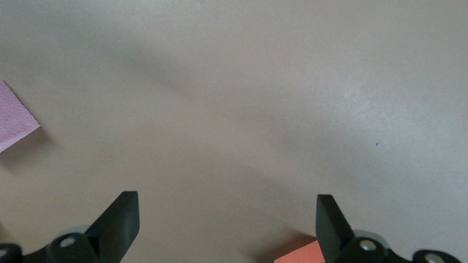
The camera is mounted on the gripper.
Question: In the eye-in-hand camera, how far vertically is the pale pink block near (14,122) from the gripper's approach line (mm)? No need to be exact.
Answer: Up: 25 mm.

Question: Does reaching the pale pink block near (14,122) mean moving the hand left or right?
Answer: Left.

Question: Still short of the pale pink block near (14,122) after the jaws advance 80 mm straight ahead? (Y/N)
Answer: Y.

